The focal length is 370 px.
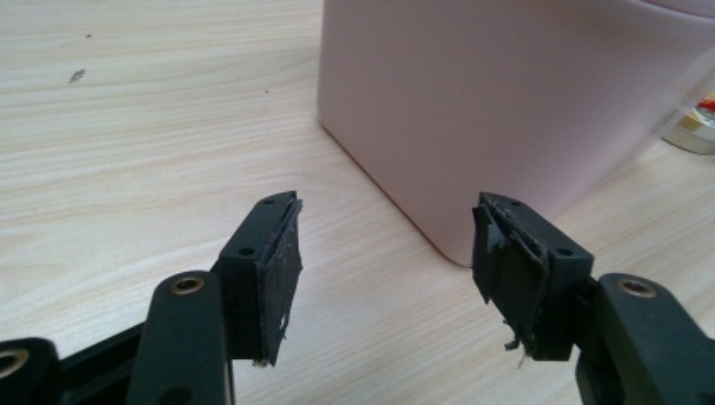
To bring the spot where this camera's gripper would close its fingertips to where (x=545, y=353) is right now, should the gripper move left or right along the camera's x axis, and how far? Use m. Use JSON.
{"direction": "right", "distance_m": 0.030}

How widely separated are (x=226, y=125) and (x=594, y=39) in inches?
7.47

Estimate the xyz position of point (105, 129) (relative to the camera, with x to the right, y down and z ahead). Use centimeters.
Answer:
(-14.2, -4.2, 20.5)

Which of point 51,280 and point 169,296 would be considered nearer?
point 169,296

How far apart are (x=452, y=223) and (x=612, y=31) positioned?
3.74 inches

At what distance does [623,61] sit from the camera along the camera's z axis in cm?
10.6

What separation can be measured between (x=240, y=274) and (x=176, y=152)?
159mm

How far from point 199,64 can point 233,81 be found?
3.0 centimetres

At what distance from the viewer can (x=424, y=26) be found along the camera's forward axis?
0.14m

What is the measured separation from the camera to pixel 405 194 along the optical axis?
0.19m

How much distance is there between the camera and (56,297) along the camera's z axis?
14.4 centimetres

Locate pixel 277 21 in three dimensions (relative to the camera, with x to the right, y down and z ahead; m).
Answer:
(-0.070, -0.159, 0.319)

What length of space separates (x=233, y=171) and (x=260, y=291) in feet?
0.47

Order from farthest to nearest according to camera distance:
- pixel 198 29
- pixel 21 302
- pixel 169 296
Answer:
1. pixel 198 29
2. pixel 21 302
3. pixel 169 296

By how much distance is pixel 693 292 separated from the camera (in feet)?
0.65

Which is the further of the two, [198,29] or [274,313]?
[198,29]

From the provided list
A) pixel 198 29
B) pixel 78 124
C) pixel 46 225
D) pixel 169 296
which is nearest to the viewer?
pixel 169 296

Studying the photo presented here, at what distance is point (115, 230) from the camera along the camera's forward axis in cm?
16.7

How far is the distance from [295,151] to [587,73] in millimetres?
153

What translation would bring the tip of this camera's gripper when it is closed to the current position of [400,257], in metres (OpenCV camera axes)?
(0.012, 0.020, 0.070)

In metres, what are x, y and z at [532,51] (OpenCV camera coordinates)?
(0.055, -0.048, 0.116)

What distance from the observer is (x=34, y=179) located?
0.18 meters

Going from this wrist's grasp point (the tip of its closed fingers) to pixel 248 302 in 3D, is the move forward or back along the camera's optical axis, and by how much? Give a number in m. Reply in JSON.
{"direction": "back", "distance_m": 0.042}

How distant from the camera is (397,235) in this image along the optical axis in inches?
7.53

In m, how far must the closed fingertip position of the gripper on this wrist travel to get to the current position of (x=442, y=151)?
0.06

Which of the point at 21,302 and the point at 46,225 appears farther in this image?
the point at 46,225

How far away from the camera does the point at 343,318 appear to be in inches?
6.24
